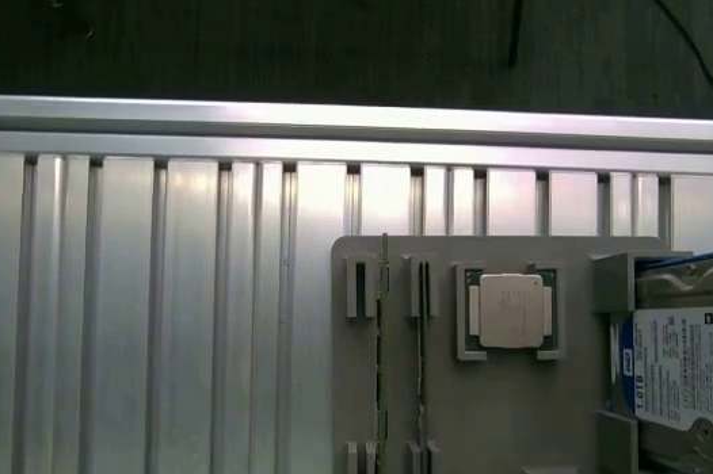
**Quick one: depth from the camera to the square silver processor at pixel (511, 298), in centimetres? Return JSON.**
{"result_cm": 30.9}

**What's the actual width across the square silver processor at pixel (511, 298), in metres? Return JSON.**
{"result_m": 0.037}

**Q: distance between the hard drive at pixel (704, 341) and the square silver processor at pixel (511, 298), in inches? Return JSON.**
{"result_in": 3.9}

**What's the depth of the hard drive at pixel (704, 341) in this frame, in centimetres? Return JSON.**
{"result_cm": 23.7}

